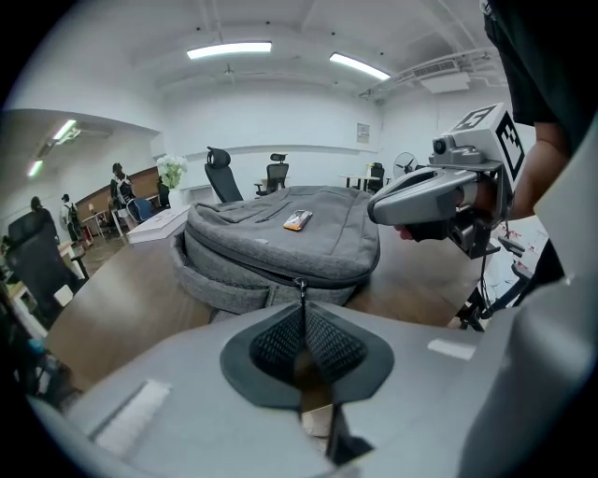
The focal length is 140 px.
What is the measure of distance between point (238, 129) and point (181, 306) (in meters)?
3.67

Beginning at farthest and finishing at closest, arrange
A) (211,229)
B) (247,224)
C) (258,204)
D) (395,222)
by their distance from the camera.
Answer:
(258,204), (247,224), (211,229), (395,222)

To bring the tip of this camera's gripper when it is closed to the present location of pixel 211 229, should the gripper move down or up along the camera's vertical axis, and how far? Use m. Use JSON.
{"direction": "up", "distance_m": 0.060}

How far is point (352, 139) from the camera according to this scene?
3.29 metres

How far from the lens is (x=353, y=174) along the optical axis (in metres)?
3.73

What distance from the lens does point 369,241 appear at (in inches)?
8.07

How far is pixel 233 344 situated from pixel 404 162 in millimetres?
4122

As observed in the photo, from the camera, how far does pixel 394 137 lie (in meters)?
2.94

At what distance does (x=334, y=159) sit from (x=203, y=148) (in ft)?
10.66

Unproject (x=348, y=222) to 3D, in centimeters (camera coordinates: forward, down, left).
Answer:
(27.9, -2.6, -9.4)

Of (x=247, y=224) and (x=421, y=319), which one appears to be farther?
(x=247, y=224)

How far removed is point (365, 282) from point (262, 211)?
0.28m

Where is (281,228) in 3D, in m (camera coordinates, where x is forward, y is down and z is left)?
(0.285, -0.014, 0.041)

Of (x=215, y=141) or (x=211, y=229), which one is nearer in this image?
(x=211, y=229)

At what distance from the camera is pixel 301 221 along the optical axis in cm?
29.7

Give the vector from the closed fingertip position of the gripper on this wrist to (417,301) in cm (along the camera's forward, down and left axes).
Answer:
(2.9, 3.0, -13.7)

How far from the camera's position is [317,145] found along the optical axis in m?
3.16

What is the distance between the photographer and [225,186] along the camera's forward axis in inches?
40.56

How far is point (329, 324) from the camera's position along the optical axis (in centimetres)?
7.5

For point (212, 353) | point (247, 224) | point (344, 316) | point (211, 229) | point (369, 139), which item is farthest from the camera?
point (369, 139)

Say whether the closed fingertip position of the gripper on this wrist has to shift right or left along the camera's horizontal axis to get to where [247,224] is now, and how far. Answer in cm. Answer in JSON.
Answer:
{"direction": "left", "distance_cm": 11.7}

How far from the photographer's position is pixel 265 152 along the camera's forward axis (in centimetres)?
296.4

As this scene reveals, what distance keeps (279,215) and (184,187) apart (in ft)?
12.57

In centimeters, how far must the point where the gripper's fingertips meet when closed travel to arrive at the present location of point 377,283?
11.6

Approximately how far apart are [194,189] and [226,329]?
3915mm

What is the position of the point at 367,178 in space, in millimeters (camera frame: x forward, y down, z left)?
(2901, -1280, -1492)

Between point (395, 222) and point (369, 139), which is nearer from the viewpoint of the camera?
point (395, 222)
